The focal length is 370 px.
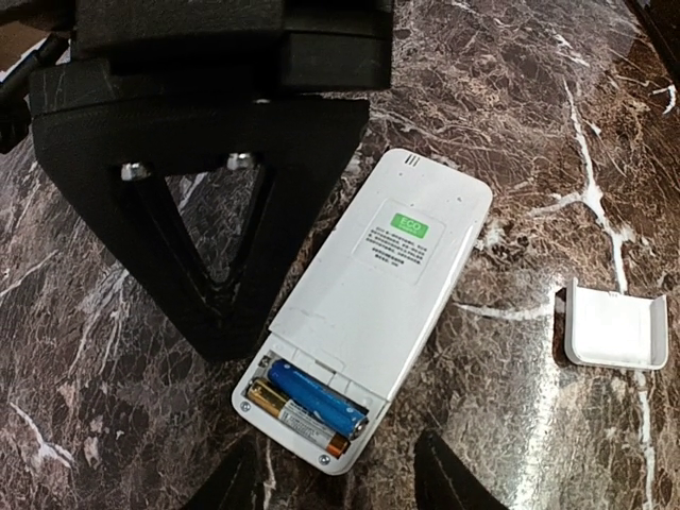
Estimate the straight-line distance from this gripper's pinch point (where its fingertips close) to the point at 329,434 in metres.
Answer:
0.03

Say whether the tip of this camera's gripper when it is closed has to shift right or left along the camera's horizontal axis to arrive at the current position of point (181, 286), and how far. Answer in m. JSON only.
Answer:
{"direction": "left", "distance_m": 0.041}

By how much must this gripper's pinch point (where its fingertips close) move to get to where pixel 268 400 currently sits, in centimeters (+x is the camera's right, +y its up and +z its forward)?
(-2.6, 0.0, 3.7)

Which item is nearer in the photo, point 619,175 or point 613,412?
point 613,412

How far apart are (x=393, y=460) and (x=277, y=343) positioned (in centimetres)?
6.5

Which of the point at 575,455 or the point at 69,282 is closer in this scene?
the point at 575,455

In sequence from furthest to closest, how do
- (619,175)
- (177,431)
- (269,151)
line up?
1. (619,175)
2. (177,431)
3. (269,151)

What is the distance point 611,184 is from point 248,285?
196 millimetres

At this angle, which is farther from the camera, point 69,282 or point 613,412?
point 69,282

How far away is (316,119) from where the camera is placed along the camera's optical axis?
2.72 inches

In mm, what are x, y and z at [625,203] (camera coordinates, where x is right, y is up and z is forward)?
(161, 29, 153)

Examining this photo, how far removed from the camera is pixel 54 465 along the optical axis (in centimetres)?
13.6

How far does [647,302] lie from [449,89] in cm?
16.5

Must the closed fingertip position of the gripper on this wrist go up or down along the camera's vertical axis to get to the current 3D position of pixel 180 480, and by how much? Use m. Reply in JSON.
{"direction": "down", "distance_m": 0.045}

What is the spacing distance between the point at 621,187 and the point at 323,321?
178 mm

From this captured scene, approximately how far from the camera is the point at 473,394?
0.13m

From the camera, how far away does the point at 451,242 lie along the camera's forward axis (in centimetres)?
14.1

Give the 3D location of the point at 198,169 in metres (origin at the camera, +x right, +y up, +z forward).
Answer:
(-0.027, 0.018, 0.070)

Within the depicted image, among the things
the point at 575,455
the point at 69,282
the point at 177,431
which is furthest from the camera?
the point at 69,282

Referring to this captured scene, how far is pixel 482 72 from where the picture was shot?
206 mm

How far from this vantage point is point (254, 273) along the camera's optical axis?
9.2 cm

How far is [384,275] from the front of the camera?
0.14 metres

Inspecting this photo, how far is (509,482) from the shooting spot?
0.11m

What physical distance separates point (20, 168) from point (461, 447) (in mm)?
401

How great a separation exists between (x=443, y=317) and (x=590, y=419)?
8.2cm

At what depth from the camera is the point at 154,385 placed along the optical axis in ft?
0.49

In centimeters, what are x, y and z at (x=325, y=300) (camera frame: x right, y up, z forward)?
(-0.2, -1.7, 13.9)
